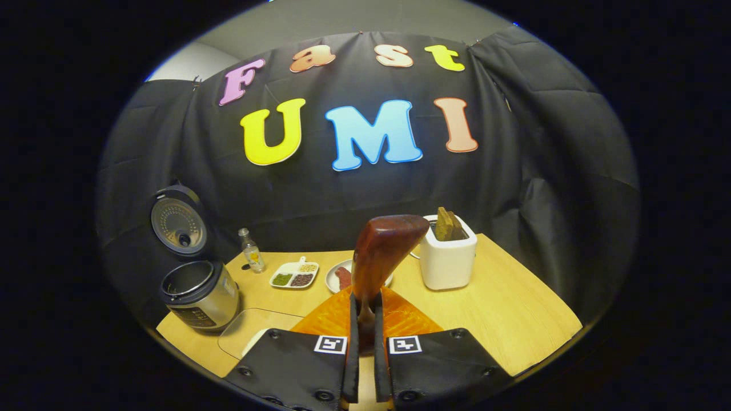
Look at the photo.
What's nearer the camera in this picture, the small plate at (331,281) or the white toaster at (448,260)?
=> the white toaster
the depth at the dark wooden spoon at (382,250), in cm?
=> 8.3 cm
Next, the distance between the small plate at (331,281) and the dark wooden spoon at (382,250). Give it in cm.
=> 51.2 cm
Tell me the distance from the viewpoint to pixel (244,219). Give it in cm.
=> 76.0 cm
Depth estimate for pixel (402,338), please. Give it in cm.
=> 6.5 cm
